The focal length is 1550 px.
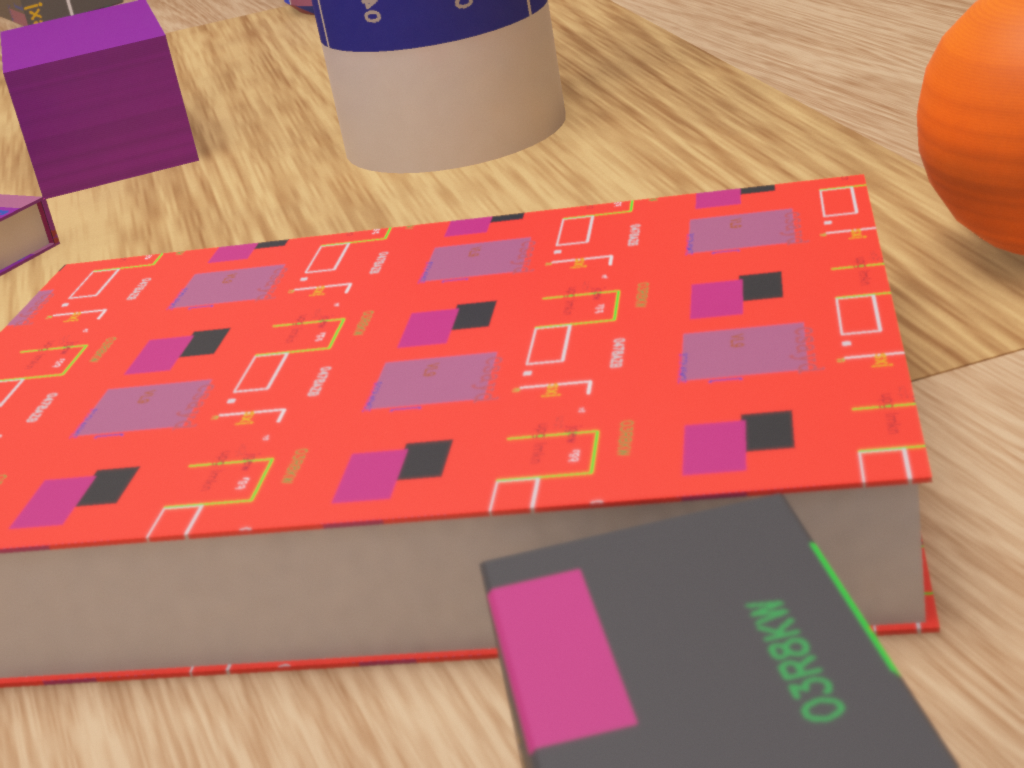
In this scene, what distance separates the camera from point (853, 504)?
23.9 cm

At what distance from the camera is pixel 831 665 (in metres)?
0.18

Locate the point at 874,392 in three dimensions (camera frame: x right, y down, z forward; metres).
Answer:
(0.061, 0.001, 0.259)

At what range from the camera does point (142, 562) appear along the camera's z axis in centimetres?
26.1

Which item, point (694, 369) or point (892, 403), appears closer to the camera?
point (892, 403)

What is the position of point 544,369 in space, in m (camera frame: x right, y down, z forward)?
(0.006, -0.003, 0.287)

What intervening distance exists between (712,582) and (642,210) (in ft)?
0.53

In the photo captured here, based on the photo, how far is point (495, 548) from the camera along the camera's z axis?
0.25 m

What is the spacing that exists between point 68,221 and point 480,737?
1.059 feet

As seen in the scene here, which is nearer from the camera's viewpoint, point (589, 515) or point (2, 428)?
point (589, 515)

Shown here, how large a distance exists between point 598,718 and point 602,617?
20mm

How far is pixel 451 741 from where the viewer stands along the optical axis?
0.796ft

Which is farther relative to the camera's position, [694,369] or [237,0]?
[237,0]

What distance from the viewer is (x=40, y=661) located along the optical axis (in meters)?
0.27

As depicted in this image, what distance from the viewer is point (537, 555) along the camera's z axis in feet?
0.71

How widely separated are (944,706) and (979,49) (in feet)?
0.53

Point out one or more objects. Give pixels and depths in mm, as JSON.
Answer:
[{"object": "block", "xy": [96, 98], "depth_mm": 530}]

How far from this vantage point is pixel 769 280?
30.6 centimetres
